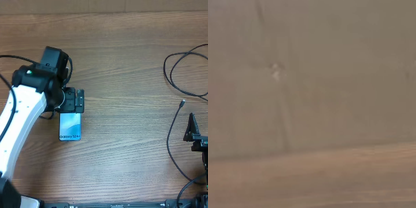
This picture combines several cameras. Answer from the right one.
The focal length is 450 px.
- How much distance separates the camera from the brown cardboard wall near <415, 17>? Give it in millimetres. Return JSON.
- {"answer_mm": 578}
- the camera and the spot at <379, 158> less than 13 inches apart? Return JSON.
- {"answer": false}
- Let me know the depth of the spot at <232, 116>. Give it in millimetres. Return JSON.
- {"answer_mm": 675}
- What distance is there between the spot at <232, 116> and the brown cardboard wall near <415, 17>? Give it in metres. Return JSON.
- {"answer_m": 0.288}
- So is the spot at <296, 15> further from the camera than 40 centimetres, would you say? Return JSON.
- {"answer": true}
